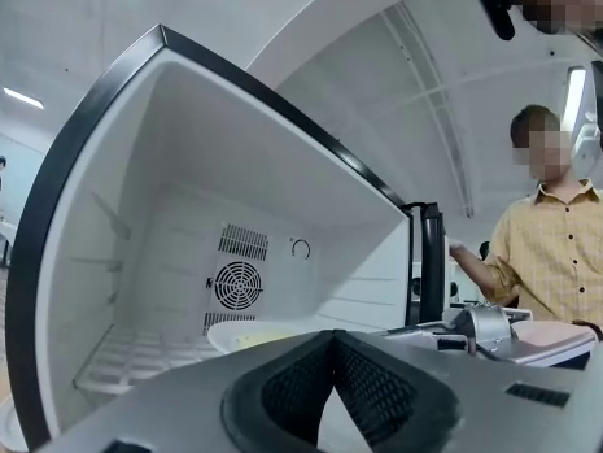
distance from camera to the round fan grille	30.3 cm
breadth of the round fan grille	7.6 cm
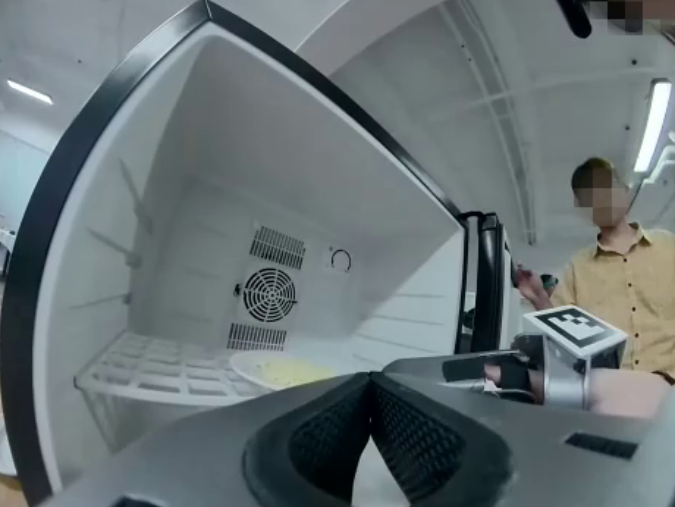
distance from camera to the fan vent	30.9 cm
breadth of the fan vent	7.9 cm
